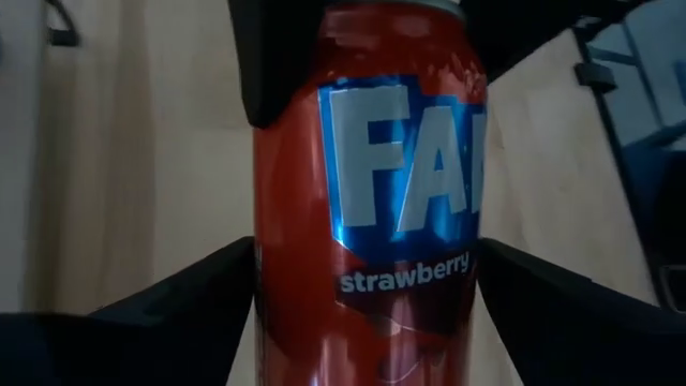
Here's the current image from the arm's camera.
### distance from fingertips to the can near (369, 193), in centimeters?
4.5

